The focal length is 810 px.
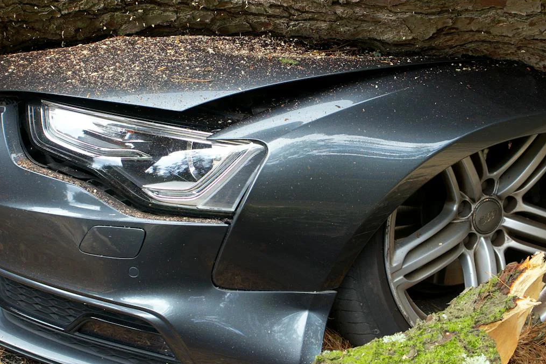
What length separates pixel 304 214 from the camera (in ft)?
6.89

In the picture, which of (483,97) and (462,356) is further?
(483,97)

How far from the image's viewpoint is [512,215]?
2677mm

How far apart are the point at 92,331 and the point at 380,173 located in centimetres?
96

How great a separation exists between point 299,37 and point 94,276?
0.91 m

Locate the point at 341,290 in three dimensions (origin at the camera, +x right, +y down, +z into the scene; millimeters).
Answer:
(195, 309, 2328)

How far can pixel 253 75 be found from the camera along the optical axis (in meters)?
2.15

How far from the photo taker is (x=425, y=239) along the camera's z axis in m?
2.48

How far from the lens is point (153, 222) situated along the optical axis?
2.07 meters

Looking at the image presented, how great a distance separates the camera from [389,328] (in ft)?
7.79

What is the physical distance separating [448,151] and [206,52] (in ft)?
2.40

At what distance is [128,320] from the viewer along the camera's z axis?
224 cm

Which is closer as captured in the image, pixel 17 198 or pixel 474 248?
pixel 17 198

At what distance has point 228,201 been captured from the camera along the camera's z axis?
2.08 meters

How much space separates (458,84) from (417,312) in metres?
0.72

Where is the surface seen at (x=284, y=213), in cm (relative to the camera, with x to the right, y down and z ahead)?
(3, 8, 209)

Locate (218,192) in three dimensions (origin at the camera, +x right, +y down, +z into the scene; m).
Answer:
(-0.14, 0.03, 2.08)

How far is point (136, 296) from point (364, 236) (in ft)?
2.06

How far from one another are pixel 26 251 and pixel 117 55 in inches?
23.8

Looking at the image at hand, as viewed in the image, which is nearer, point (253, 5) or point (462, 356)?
point (462, 356)

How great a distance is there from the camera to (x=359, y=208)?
2.12m
